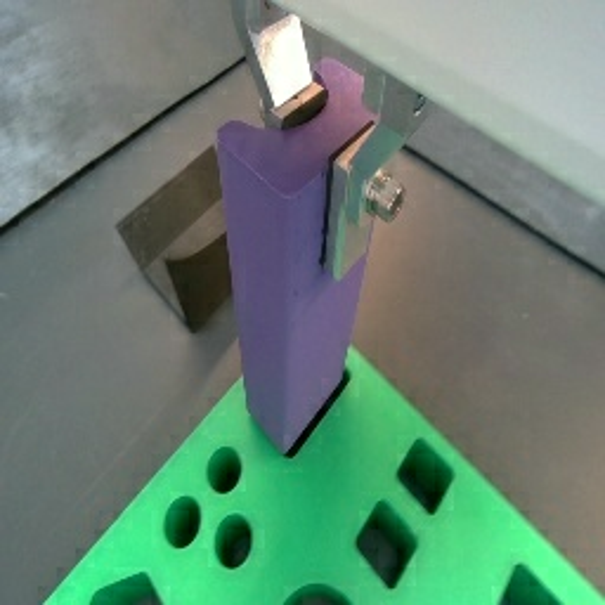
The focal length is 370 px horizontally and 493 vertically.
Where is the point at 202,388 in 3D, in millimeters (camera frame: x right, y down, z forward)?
(-77, 52, 306)

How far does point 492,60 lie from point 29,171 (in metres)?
0.484

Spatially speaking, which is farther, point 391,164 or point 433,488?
point 391,164

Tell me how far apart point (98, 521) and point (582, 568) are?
0.329m

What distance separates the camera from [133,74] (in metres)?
0.466

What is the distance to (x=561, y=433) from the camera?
0.913 feet

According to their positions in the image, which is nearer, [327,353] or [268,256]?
[268,256]

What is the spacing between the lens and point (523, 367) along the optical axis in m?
0.304

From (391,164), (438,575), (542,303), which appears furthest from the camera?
(391,164)

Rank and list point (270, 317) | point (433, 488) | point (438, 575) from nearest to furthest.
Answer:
point (270, 317), point (438, 575), point (433, 488)

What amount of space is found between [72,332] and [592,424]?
437 mm

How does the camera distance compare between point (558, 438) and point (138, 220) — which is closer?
point (558, 438)

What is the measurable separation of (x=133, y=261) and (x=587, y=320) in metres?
0.424

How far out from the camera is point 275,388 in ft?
0.612

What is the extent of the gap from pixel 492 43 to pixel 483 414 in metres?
0.270

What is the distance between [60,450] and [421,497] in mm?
273

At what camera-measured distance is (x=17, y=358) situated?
325 millimetres

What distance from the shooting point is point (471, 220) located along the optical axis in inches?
14.93

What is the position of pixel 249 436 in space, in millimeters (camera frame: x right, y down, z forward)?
(-29, 63, 236)

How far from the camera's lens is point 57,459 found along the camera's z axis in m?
0.283

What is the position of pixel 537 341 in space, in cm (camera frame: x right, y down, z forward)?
(20.7, 2.3, 31.4)

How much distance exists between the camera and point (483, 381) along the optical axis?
0.300 metres

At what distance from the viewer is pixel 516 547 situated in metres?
0.201
